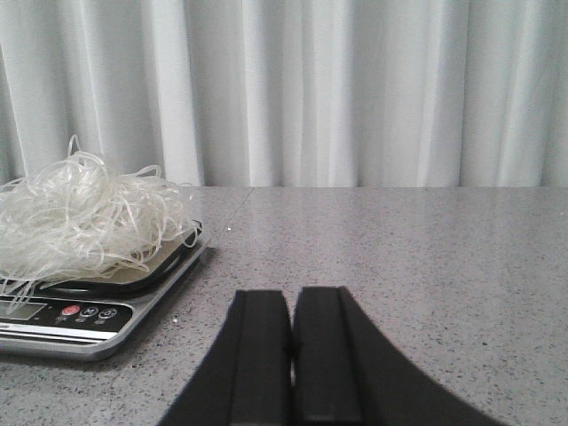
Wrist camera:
Estimate the camera's range to the point at (x=188, y=295). (Unit: cm) Roughly is fine.
About 38 cm from the camera.
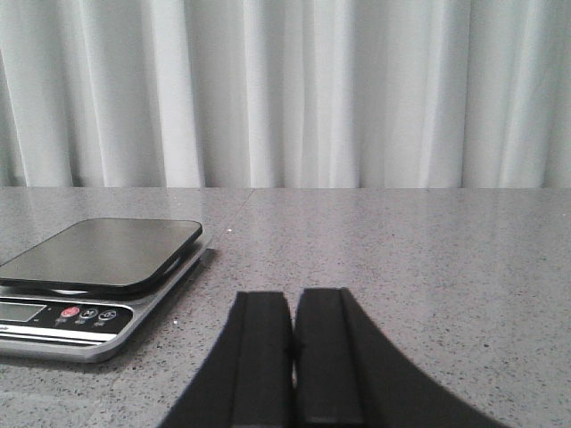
Estimate the camera's range to the point at (x=250, y=397). (Unit: cm) Roughly is fine.
About 7 cm from the camera.
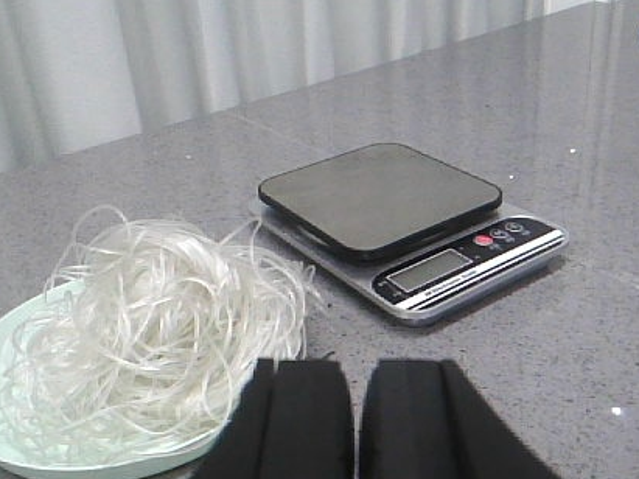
Estimate the camera's range to the point at (x=387, y=374). (Unit: cm) Roughly is fine.
About 11 cm from the camera.
